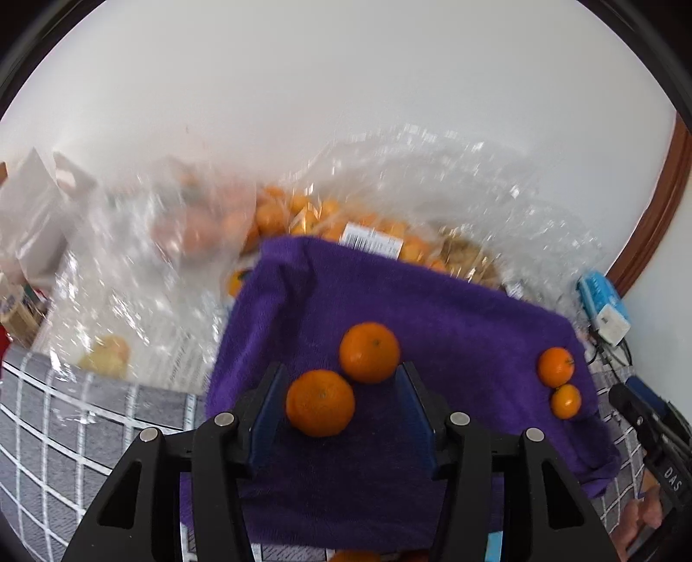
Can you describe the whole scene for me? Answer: A purple cloth is spread over a grey and white checked surface, with several round orange fruits resting on it. Behind it are clear plastic bags, some with more orange fruit inside, against a white wall. Black gripper parts reach in from the bottom of the view.
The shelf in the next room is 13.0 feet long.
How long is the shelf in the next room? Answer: 13.0 feet
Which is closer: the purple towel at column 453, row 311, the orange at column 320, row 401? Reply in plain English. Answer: Of the orange at column 320, row 401 and the purple towel at column 453, row 311, the one nearer the lens is the orange.
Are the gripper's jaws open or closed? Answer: Open
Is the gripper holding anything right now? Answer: No, nothing is held
